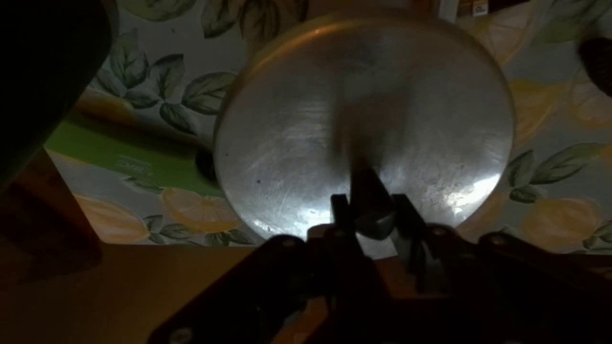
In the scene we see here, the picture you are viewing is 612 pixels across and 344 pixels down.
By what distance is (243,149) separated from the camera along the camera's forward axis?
0.545ft

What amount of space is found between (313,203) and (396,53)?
8.6cm

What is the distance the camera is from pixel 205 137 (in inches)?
10.69

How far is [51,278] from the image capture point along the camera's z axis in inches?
37.28

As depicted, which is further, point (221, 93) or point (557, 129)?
point (557, 129)

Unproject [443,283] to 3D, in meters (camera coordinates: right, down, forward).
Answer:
(0.039, 0.031, 0.100)

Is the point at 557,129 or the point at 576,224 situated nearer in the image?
the point at 557,129

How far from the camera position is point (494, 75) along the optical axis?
0.491ft

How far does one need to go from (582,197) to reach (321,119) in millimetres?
296

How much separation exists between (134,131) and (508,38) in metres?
0.264

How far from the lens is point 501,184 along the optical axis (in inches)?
12.11

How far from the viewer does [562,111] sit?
256mm

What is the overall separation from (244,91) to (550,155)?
263 millimetres

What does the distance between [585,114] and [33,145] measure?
338 mm

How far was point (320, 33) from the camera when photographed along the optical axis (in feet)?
0.438

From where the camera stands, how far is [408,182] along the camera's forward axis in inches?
7.12

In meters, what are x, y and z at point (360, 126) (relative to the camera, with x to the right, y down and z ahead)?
(0.024, -0.022, 0.159)

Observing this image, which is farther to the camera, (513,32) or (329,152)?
(513,32)

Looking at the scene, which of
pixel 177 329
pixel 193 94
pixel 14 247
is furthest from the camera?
pixel 14 247

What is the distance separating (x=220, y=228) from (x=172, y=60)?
0.581 ft

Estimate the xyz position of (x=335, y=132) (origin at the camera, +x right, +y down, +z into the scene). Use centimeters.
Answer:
(1.3, -1.9, 16.1)

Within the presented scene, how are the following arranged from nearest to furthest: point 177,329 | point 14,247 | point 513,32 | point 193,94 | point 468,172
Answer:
point 177,329 < point 468,172 < point 513,32 < point 193,94 < point 14,247

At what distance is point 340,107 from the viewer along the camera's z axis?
0.153 metres
